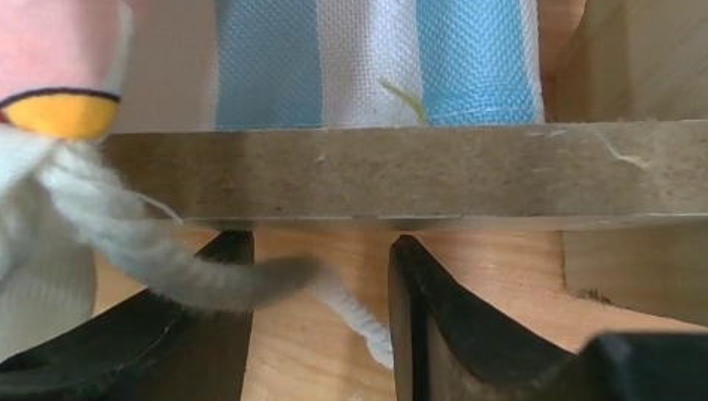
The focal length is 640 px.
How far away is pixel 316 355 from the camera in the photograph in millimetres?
205

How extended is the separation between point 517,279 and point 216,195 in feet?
0.435

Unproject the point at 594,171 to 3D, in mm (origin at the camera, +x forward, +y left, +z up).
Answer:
(89, -33, 4)

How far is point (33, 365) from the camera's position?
0.249 feet

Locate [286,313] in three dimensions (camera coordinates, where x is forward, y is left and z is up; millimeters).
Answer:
(207, 22, -36)

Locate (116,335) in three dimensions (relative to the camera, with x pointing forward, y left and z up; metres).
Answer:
(0.087, 0.032, -0.018)

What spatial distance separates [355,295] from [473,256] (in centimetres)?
3.9

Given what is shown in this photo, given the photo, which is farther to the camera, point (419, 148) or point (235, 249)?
point (235, 249)

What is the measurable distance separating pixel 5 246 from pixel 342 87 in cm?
7.5

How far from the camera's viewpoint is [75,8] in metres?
0.064

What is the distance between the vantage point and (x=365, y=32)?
0.127m

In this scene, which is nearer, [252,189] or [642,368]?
[642,368]

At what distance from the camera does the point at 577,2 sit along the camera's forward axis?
20.9 centimetres

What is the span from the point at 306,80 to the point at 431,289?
0.161ft

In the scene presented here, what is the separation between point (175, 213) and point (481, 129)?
0.147ft

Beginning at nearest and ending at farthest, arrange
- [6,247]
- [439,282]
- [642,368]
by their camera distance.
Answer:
[642,368] → [6,247] → [439,282]

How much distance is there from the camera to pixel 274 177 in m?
0.092

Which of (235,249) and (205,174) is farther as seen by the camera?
(235,249)

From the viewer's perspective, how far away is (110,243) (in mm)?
70

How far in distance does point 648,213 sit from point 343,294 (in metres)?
0.122

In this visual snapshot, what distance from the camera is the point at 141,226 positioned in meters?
0.072

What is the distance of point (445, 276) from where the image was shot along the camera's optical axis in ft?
0.366

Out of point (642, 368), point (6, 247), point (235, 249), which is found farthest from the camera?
point (235, 249)
